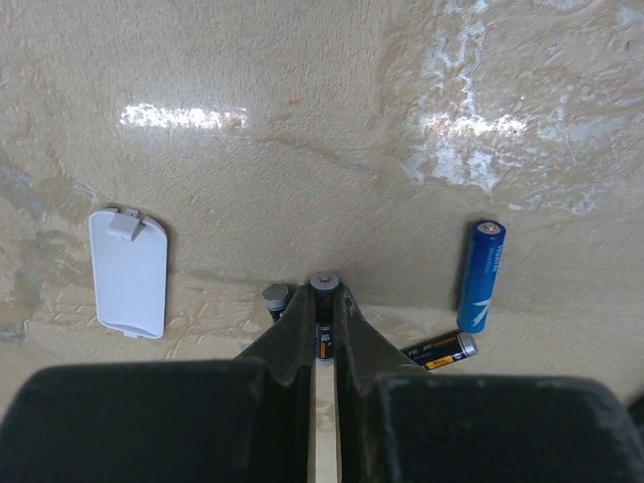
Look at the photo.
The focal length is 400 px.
nearer item, the surface at (475, 347) vs the surface at (469, 211): The surface at (469, 211)
the surface at (606, 242) depth value: 12.9 cm
closest between the surface at (578, 92) and the surface at (15, 282): The surface at (578, 92)
the surface at (595, 104) depth estimate: 10.6 cm
the surface at (578, 92) to the surface at (577, 154) straight line: 1.8 cm
